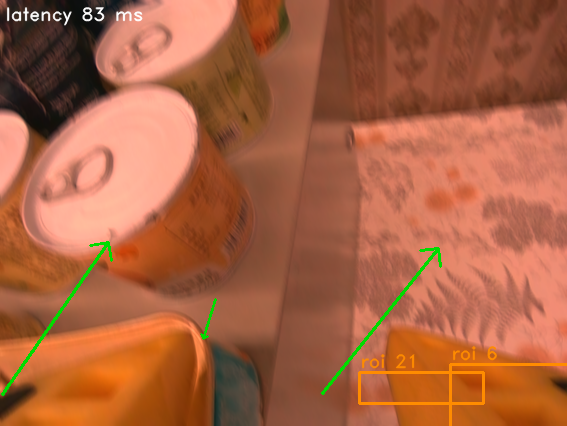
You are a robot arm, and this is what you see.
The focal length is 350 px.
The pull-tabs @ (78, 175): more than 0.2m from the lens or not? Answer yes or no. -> no
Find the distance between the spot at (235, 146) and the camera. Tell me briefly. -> 0.194m or so.
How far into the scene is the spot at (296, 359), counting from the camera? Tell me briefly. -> Approximately 0.175m.
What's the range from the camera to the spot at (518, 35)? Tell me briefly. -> Approximately 0.484m.
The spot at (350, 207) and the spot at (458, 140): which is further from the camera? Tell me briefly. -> The spot at (458, 140) is more distant.
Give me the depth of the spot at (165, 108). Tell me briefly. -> It's roughly 0.135m from the lens.
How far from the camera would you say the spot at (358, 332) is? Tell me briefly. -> It's about 0.465m away.
